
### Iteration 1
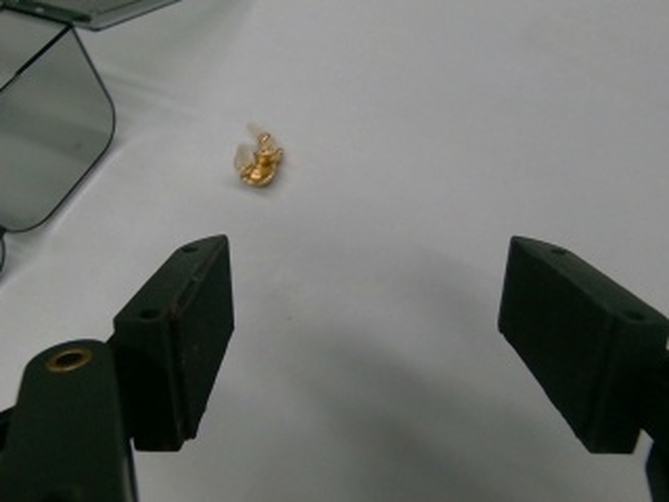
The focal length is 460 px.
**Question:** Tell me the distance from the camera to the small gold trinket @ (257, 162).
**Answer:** 163 mm

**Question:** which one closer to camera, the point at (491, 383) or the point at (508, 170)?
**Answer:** The point at (491, 383)

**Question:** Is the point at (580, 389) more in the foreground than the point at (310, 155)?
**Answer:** Yes


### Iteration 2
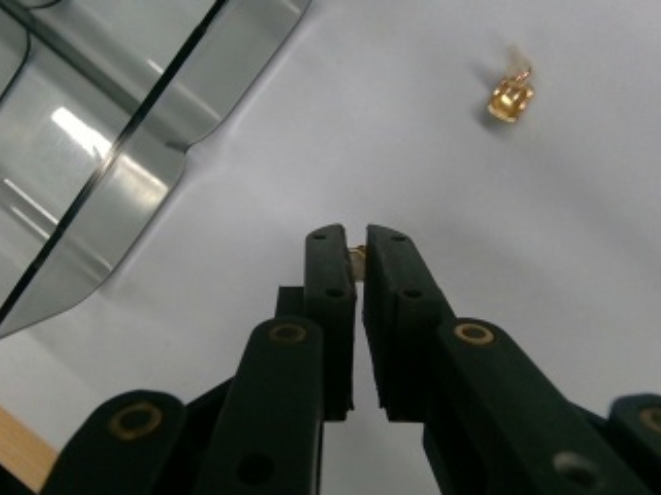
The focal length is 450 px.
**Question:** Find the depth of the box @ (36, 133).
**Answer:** 135 mm

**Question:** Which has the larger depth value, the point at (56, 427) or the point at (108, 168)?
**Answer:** The point at (56, 427)

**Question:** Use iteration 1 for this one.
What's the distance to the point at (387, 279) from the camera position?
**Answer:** 144 mm


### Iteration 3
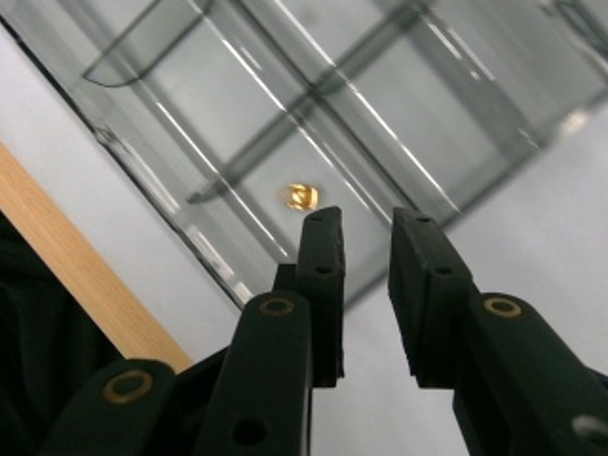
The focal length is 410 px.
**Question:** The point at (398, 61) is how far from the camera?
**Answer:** 153 mm

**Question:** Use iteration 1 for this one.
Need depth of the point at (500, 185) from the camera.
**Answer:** 163 mm

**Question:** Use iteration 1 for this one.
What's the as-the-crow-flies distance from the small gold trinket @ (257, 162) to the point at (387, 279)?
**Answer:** 63 mm

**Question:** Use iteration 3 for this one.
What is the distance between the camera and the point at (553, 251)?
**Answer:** 151 mm

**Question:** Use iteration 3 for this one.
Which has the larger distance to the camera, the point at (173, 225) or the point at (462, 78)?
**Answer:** The point at (173, 225)

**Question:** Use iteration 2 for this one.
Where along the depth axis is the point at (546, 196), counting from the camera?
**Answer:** 130 mm

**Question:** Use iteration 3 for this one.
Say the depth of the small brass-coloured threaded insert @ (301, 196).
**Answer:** 162 mm

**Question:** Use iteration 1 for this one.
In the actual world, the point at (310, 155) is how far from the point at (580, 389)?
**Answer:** 122 mm

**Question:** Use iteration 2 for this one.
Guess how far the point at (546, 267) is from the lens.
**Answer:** 133 mm

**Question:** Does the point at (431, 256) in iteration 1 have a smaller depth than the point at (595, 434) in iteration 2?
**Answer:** No

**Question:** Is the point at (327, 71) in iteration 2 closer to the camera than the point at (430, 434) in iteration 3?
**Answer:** Yes

